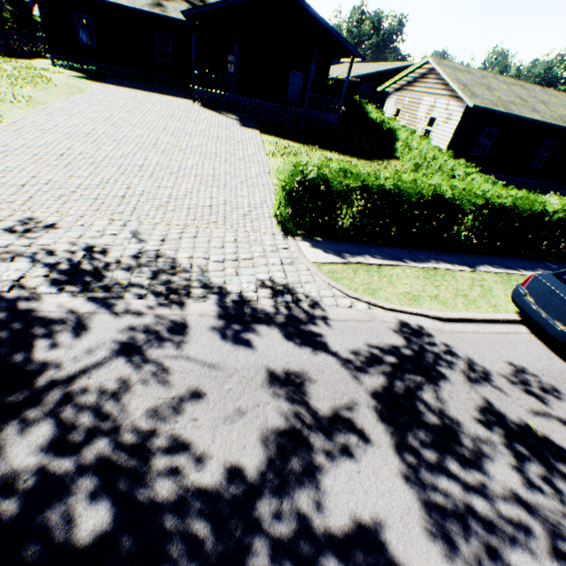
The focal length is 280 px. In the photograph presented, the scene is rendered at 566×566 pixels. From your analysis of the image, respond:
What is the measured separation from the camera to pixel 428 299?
6.89 metres

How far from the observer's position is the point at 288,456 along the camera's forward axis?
3523mm

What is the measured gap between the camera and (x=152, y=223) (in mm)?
7645

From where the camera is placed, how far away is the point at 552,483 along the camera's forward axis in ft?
12.7

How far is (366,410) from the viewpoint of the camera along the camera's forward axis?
4.23m

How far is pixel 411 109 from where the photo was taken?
858 inches

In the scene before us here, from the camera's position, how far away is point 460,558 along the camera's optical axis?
9.91ft

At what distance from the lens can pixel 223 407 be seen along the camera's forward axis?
3875mm

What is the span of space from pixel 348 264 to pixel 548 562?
581 cm

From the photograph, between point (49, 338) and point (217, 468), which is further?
point (49, 338)

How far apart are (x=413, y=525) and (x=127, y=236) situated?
293 inches

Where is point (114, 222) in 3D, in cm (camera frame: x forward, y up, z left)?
(731, 157, 435)

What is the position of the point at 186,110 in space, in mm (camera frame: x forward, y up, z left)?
(17016, 10342, 5823)

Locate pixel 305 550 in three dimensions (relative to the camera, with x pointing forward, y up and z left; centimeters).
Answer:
(285, -269, -23)

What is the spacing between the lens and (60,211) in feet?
23.8

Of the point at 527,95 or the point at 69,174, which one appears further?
the point at 527,95

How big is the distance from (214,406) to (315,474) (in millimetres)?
1532

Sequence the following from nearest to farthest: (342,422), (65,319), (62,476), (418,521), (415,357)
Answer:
(62,476) < (418,521) < (342,422) < (65,319) < (415,357)

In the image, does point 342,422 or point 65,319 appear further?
point 65,319

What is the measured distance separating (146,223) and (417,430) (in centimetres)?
759

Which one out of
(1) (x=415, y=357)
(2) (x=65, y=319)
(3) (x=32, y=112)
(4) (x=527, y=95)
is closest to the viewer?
(2) (x=65, y=319)

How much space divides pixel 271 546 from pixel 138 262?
5349 millimetres

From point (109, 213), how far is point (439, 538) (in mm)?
9110
